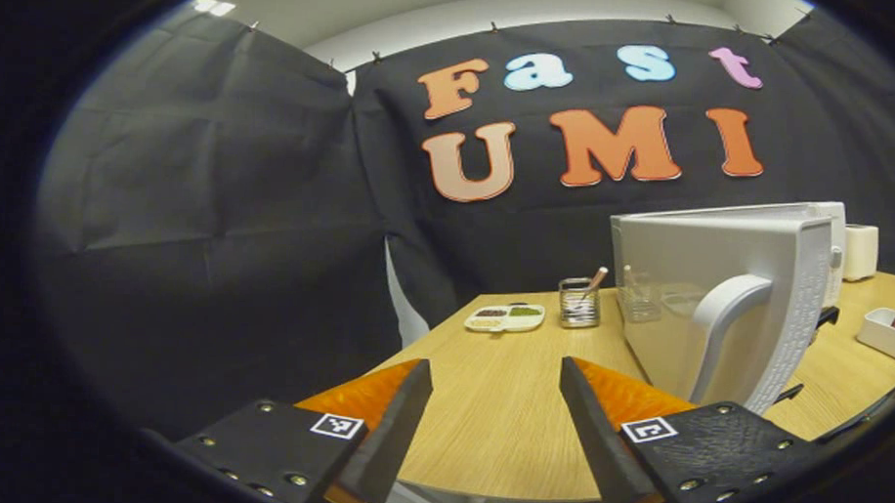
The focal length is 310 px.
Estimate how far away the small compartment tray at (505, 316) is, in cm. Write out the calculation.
Actual size ≈ 17.8 cm
Opposite edges: (467, 317), (544, 317)
Size in the image = 544 - 467 = 77 px
Distance from the camera = focal length · actual size / size in the image = 310 · 17.8 / 77 = 71.7 cm
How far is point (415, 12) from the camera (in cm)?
138.5
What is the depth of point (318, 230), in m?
0.913
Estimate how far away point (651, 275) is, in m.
0.343
